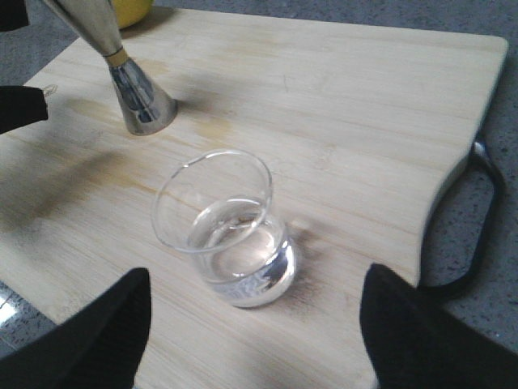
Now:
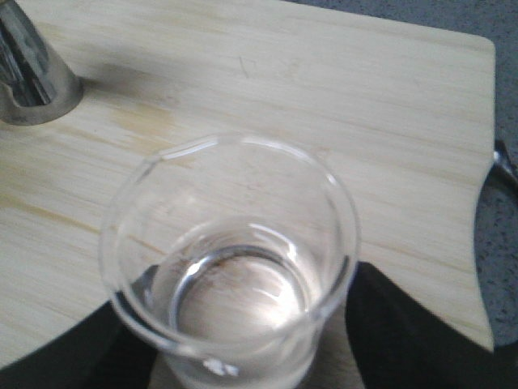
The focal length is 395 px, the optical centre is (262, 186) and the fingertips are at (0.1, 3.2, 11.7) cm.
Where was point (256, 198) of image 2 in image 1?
[277, 180]
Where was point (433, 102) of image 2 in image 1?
[432, 103]
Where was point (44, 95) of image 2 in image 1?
[152, 115]
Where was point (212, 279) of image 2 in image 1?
[236, 229]
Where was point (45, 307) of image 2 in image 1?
[146, 242]
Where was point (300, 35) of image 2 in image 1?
[334, 51]
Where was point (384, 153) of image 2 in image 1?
[378, 147]
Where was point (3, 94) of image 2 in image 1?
[131, 116]
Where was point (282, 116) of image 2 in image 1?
[307, 121]
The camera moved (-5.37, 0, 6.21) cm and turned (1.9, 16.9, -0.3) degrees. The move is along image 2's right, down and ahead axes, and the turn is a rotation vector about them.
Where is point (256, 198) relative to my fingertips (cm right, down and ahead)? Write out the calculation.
Same point in image 1: (277, 180)
Lens distortion: small
Corrected for the turn = (277, 180) rotated by (-1.9, -16.9, 0.3) degrees = (158, 193)
Disparity in x = 158 − 256 = -98 px
Pixels from centre = 158 − 262 = -104 px
Depth = (focal length × move right − pixels from centre × move ahead) / disparity = (395 × (-5.37) − (-104) × 6.21) / (-98) = (-2121.15 − (-645.84)) / (-98) = -1475.31 / (-98) = 15.1 cm
Right of the camera = (x − centre x) × depth / focal length = (256 − 262) × 15.1 / 395 = -0.2 cm
Down from the camera = (y − centre y) × depth / focal length = (198 − 186) × 15.1 / 395 = 0.5 cm
Offset = (right, down, depth) − fingertips = (-0.2, 0.5, 15.1) − (0.1, 3.2, 11.7) = (-0.3, -2.7, 3.4) cm
Between the fingers? no
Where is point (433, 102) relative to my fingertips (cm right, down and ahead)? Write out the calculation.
Same point in image 1: (432, 103)
Lens distortion: small
Corrected for the turn = (432, 103) rotated by (-1.9, -16.9, 0.3) degrees = (306, 123)
Disparity in x = 306 − 433 = -127 px
Pixels from centre = 306 − 262 = 44 px
Depth = (focal length × move right − pixels from centre × move ahead) / disparity = (395 × (-5.37) − 44 × 6.21) / (-127) = (-2121.15 − 273.24) / (-127) = -2394.39 / (-127) = 18.9 cm
Right of the camera = (x − centre x) × depth / focal length = (433 − 262) × 18.9 / 395 = 8.2 cm
Down from the camera = (y − centre y) × depth / focal length = (102 − 186) × 18.9 / 395 = -4.0 cm
Offset = (right, down, depth) − fingertips = (8.2, -4.0, 18.9) − (0.1, 3.2, 11.7) = (8.1, -7.2, 7.2) cm
Between the fingers? no
